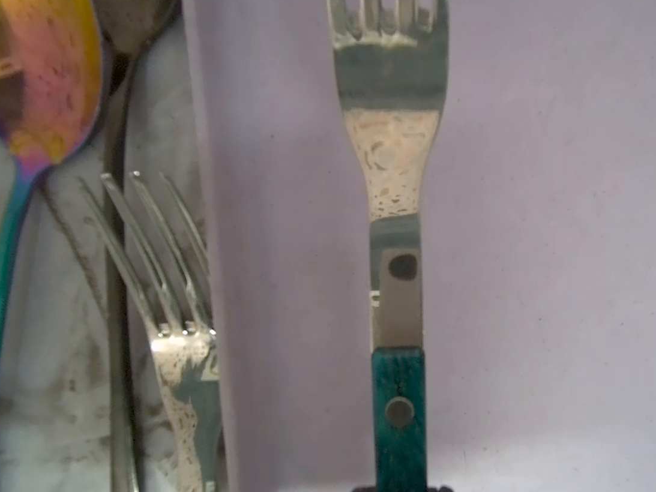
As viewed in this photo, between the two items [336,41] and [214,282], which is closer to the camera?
[336,41]

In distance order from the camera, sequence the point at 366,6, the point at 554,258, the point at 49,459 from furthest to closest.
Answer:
the point at 49,459, the point at 554,258, the point at 366,6

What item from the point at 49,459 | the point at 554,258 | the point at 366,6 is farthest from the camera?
the point at 49,459

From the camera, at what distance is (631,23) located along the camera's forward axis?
0.105 metres

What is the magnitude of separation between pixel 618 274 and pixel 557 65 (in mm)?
59

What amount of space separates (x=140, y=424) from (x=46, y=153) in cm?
7.2

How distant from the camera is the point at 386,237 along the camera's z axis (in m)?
0.081

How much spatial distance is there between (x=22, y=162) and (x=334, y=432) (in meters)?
0.105

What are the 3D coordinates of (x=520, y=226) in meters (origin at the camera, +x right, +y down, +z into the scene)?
(0.055, -0.005, 0.108)

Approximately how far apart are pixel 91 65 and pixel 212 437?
0.312 ft

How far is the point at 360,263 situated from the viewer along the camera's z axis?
0.113m

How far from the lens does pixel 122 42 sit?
12.1 centimetres

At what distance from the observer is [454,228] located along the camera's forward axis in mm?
111

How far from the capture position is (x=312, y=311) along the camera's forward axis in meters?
0.115

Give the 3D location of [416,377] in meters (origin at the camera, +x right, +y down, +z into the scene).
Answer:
(0.018, 0.025, 0.077)

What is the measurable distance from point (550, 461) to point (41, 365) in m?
0.148

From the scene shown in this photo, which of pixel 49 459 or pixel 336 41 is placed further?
pixel 49 459

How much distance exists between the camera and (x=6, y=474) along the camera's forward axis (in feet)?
0.427

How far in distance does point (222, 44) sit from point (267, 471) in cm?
11.0

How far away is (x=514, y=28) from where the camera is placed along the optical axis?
110 millimetres

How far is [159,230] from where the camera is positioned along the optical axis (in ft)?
0.408

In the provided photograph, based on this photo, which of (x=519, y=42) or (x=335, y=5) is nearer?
(x=335, y=5)

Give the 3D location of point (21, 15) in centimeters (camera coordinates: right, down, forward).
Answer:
(-6.7, -4.8, 11.2)
